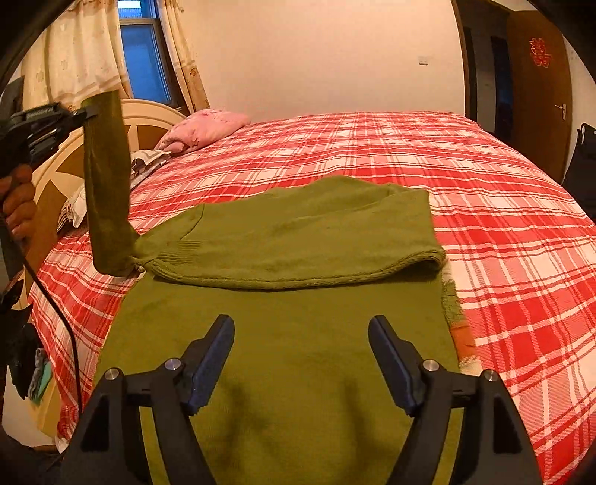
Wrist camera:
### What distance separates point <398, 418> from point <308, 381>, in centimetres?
7.2 centimetres

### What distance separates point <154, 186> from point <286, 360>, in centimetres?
79.7 centimetres

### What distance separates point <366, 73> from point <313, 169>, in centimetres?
180.6 centimetres

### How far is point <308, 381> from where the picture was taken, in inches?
6.0 inches

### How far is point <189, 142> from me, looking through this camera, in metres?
1.000 metres

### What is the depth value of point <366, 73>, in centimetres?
146.3 centimetres

